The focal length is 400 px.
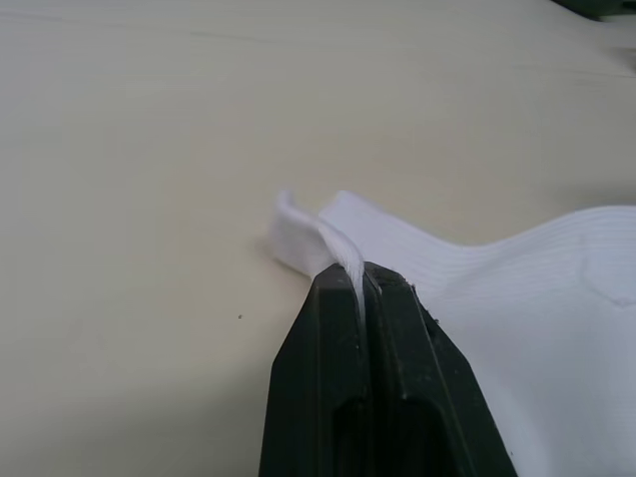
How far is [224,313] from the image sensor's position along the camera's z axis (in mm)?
109

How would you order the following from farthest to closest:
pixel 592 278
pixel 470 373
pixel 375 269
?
1. pixel 592 278
2. pixel 375 269
3. pixel 470 373

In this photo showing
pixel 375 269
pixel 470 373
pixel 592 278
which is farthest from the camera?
pixel 592 278

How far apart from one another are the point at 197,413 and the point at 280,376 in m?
0.040

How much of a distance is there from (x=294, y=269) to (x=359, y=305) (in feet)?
0.140

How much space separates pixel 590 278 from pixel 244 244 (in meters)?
0.102

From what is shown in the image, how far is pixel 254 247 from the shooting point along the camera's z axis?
0.405 ft

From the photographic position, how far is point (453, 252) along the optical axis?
0.386 feet

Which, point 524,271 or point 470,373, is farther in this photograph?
point 524,271

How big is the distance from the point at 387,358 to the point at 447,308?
5.4 cm

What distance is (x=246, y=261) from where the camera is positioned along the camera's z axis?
120mm

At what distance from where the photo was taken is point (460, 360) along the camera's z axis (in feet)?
0.212

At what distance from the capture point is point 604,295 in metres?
0.110

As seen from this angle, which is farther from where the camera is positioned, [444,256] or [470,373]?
[444,256]

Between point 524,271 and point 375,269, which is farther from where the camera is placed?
point 524,271

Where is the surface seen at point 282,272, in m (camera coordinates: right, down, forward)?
(-0.010, 0.010, 0.117)

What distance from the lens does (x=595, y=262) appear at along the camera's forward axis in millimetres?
113

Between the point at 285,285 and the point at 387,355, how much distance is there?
0.056m

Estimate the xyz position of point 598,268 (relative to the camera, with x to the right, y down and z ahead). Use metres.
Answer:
(0.080, 0.008, 0.113)

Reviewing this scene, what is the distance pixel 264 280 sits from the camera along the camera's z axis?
116mm

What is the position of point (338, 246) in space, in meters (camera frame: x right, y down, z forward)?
(0.005, 0.002, 0.099)

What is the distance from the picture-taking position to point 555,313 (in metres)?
0.109

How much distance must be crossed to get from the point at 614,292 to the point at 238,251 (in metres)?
0.109
